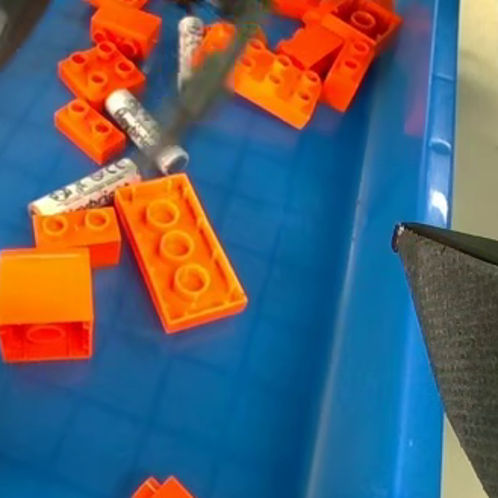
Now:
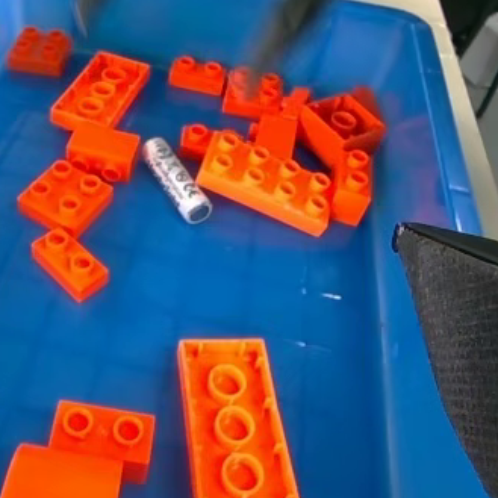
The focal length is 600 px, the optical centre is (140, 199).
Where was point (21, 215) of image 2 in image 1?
[45, 77]
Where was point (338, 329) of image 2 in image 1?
[317, 202]
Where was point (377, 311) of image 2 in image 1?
[356, 191]
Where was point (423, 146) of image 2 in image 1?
[423, 41]
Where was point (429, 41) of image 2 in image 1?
out of view
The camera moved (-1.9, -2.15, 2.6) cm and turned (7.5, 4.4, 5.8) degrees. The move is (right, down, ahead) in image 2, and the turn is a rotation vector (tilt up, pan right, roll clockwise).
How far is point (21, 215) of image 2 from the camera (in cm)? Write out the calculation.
Same point in image 1: (45, 77)
Lens distortion: small
Without the rotation = (45, 77) rotated by (-7.5, -4.4, -5.8) degrees = (-9, 168)
Shift in y = 168 − 215 = -47 px
Pixels from centre = 168 − 199 = -31 px
Depth = (focal length × move down − pixels from centre × move ahead) ÷ shift = (600 × (-2.15) − (-31) × 2.6) ÷ (-47) = (-1290 − (-80.6)) ÷ (-47) = -1209.4 ÷ (-47) = 25.7 cm
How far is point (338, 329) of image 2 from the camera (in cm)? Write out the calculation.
Same point in image 1: (317, 202)
Lens distortion: small
Without the rotation = (317, 202) rotated by (-7.5, -4.4, -5.8) degrees = (272, 265)
Shift in x = 272 − 338 = -66 px
Pixels from centre = 272 − 140 = 132 px
Depth = (focal length × move right − pixels from centre × move ahead) ÷ shift = (600 × (-1.9) − 132 × 2.6) ÷ (-66) = (-1140 − 343.2) ÷ (-66) = -1483.2 ÷ (-66) = 22.5 cm
